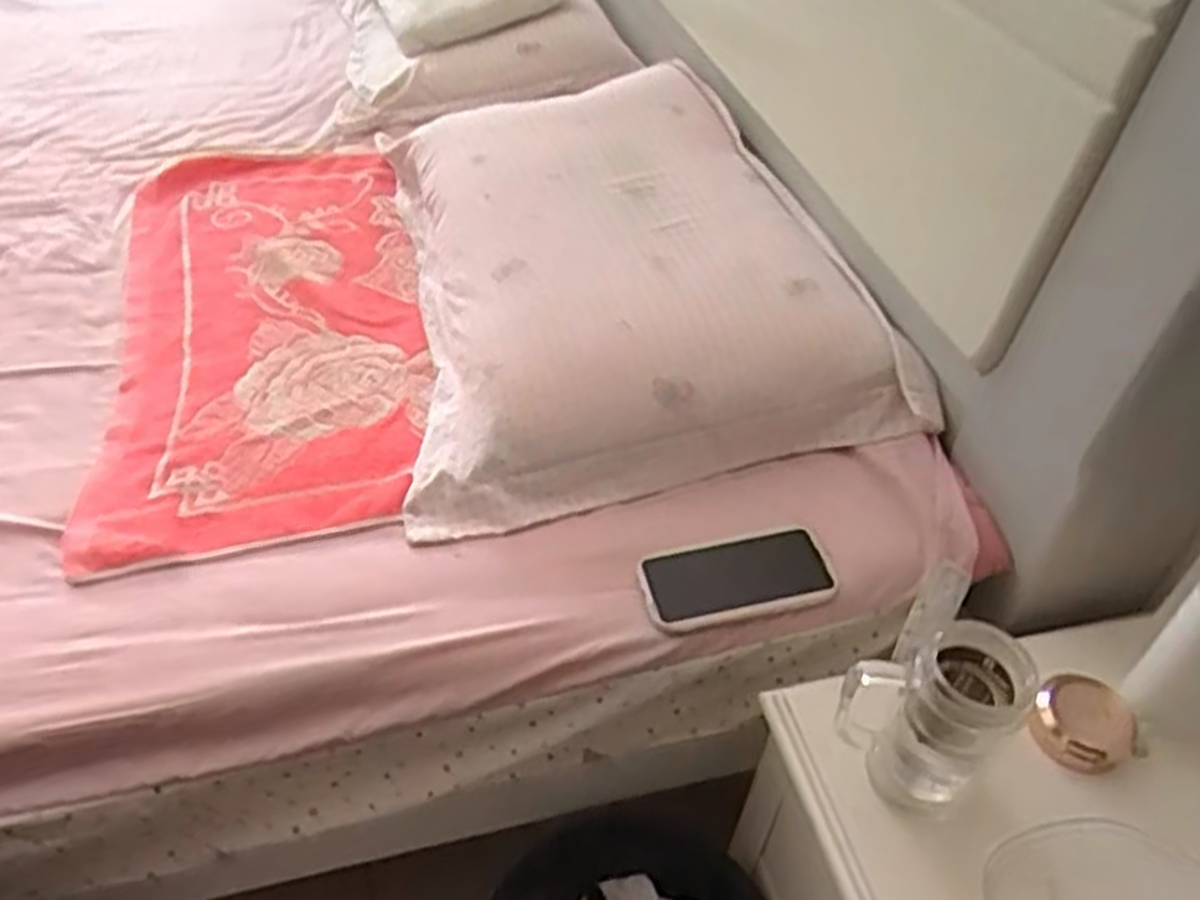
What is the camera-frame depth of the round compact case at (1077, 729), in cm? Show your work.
Edge pixels: (1028, 723), (1137, 723)
Physical size parallel to the image plane ≈ 8.3 cm
Size in the image = 1137 − 1028 = 109 px
Focal length ≈ 970 px
Depth = focal length × physical size / size in the image = 970 × 8.3 / 109 = 73.9 cm
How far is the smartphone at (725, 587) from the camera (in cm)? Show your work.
Edge pixels: (645, 598), (826, 558)
Physical size parallel to the image plane ≈ 15.6 cm
Size in the image = √((826 − 645)² + (598 − 558)²) = 185 px
Depth = focal length × physical size / size in the image = 970 × 15.6 / 185 = 81.8 cm
